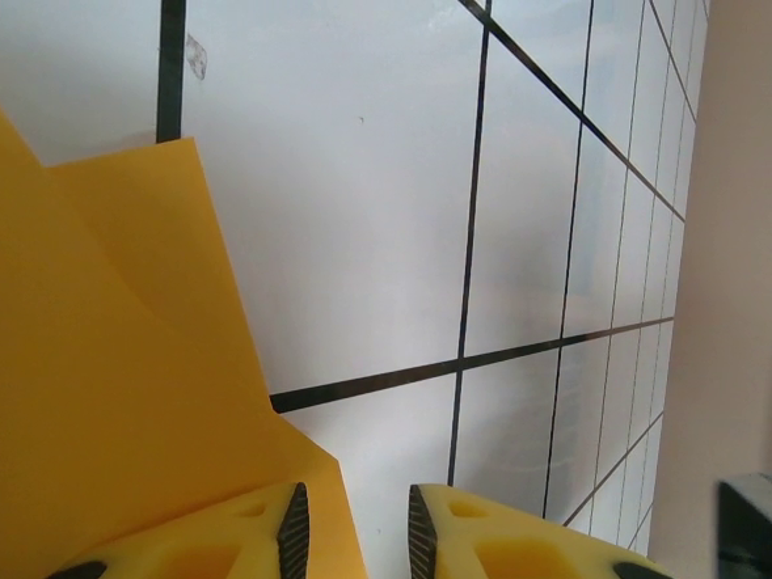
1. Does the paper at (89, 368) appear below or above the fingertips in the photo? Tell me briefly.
The paper at (89, 368) appears above the fingertips in the photo.
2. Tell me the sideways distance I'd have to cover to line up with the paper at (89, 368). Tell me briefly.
The TCP must translate sideways to align with the paper at (89, 368), by 3.4 centimeters left.
